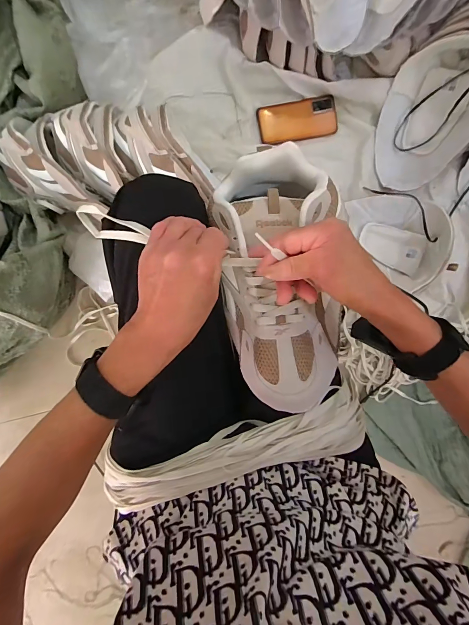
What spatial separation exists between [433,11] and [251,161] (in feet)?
1.72

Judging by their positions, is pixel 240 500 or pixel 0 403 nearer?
pixel 240 500

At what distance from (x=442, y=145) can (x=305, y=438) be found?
638mm

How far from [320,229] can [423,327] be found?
0.11m

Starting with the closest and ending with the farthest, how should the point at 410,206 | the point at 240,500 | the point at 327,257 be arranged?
1. the point at 327,257
2. the point at 240,500
3. the point at 410,206

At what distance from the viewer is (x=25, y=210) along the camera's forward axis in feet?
1.78

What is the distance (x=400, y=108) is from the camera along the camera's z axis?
2.095 ft

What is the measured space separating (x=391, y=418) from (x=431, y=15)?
2.563 feet

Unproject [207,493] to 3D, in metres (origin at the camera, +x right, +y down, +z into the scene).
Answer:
(-0.029, 0.198, 0.342)

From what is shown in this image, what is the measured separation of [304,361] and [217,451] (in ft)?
0.45

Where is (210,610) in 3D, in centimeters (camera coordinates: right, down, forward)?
(-1.6, 20.0, 21.0)

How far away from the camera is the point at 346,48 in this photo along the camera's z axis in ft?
1.84

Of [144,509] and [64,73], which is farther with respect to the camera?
[64,73]

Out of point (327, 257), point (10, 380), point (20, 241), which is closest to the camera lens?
point (327, 257)

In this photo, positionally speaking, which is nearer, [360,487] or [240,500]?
[240,500]

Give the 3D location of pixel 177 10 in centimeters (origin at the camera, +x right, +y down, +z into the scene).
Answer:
(-11.4, -60.7, 62.8)

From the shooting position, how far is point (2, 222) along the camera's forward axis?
544 millimetres

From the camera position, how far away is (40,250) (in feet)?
1.67

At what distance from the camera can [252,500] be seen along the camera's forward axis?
0.32 meters

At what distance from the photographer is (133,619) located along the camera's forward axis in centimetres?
20.3

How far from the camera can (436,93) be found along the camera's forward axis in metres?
0.61

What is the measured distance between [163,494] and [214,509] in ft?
0.19

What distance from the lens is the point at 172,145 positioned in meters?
0.50
